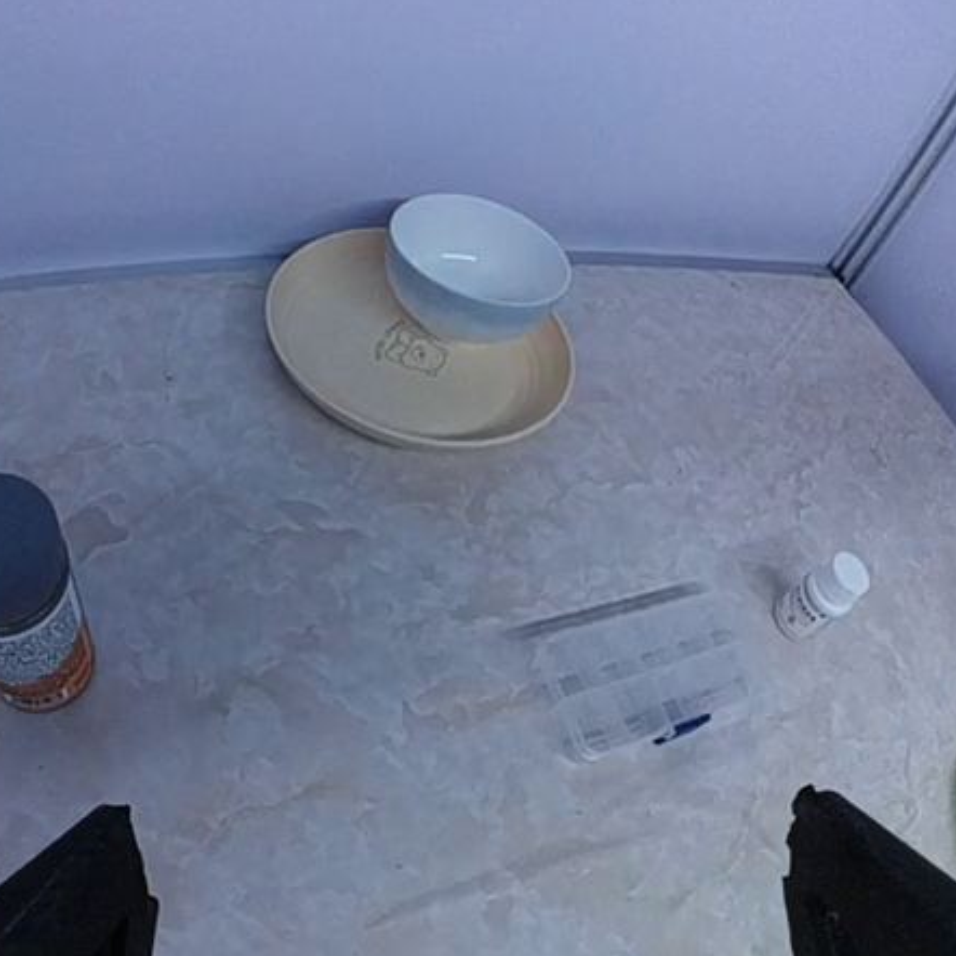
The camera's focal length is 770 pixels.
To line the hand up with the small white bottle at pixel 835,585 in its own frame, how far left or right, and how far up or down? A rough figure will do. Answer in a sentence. Shift 217 millimetres to the right and 146 millimetres down.
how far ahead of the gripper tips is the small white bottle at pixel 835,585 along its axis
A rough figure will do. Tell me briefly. About 267 millimetres, forward only.
